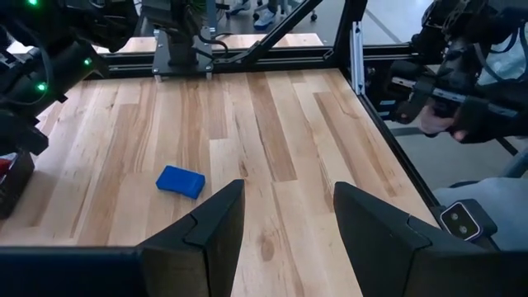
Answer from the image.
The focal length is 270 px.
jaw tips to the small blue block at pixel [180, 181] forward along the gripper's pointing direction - 248 millimeters
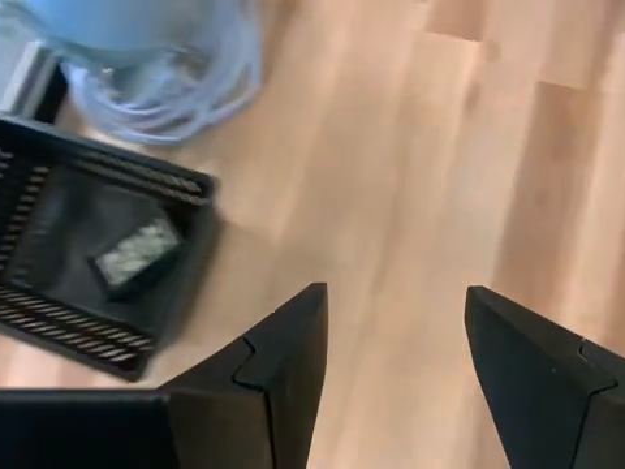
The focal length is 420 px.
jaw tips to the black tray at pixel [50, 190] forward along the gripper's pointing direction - 180 millimeters
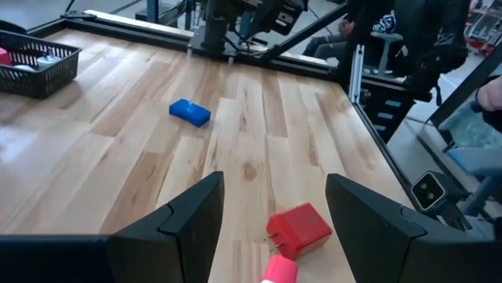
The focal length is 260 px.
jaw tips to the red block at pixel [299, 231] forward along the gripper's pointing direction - 123 millimeters
